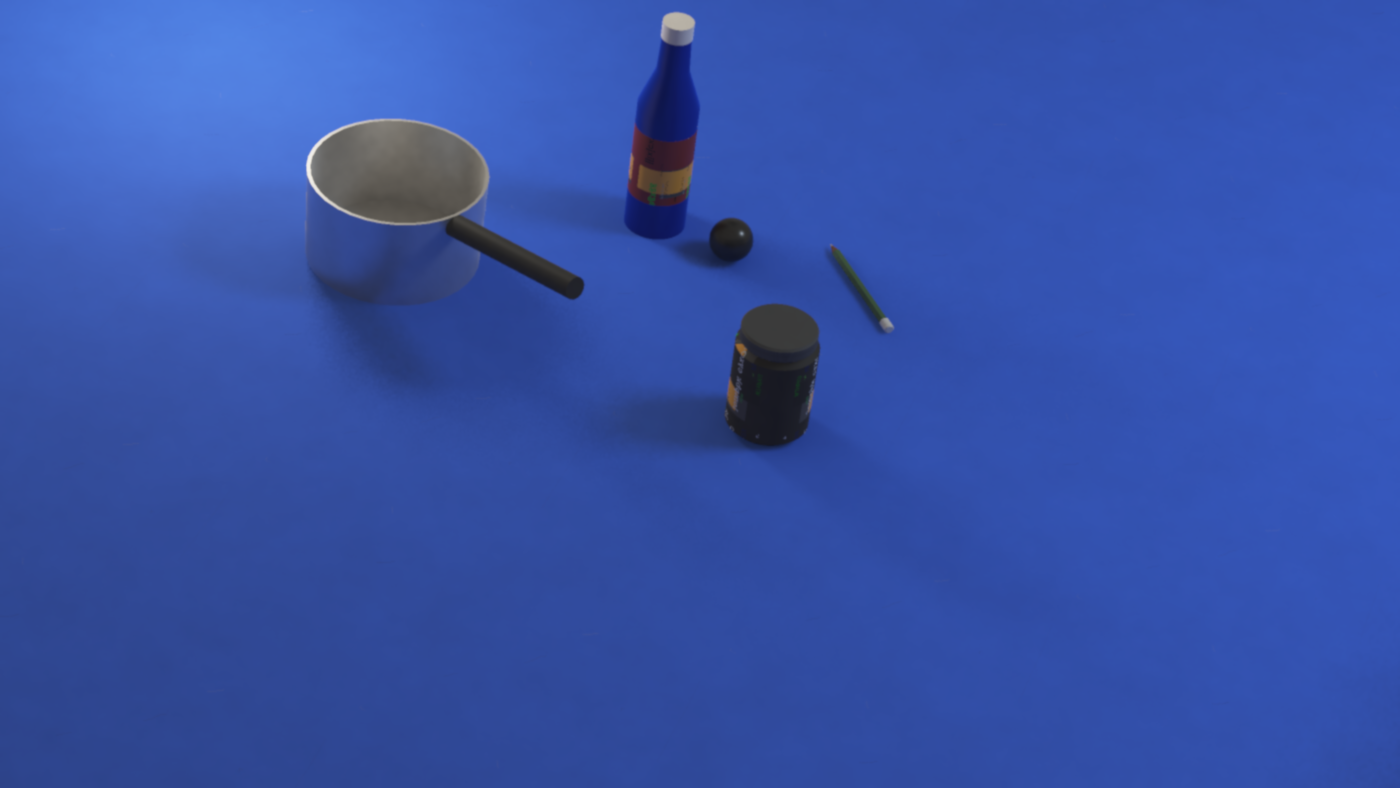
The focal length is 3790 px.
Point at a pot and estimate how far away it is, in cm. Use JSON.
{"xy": [406, 216], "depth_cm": 363.1}
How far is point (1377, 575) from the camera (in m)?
3.372
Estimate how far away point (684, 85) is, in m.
3.559
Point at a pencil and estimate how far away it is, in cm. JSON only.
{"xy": [862, 290], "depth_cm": 360.8}
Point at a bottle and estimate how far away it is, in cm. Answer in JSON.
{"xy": [664, 138], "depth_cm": 357.8}
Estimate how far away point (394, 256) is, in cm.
348.9
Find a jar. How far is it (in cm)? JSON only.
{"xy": [773, 375], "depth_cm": 336.6}
